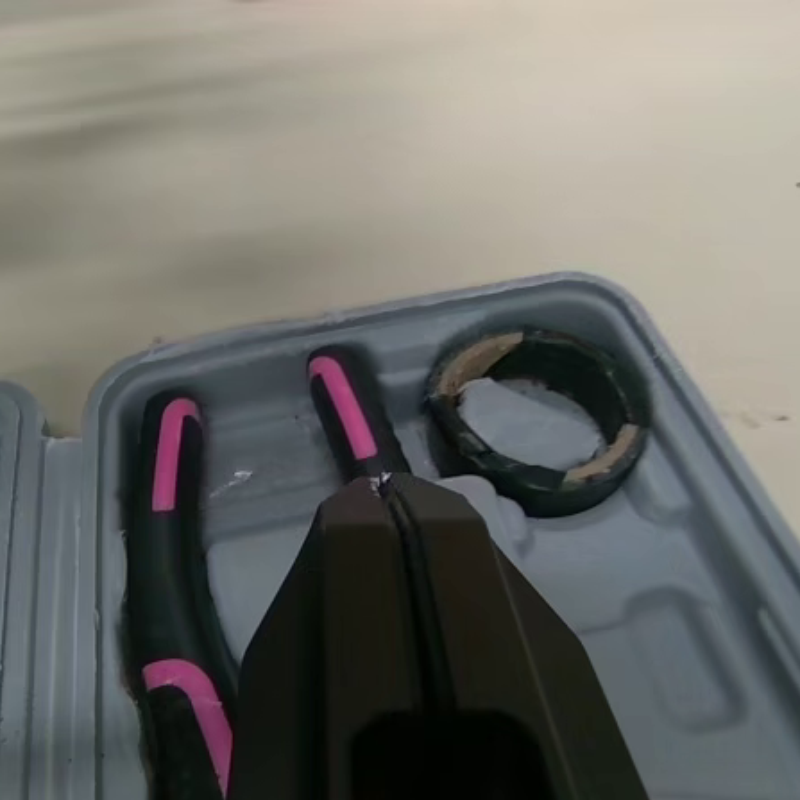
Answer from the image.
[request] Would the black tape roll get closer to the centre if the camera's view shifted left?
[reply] no
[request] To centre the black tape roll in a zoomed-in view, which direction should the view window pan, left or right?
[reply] right
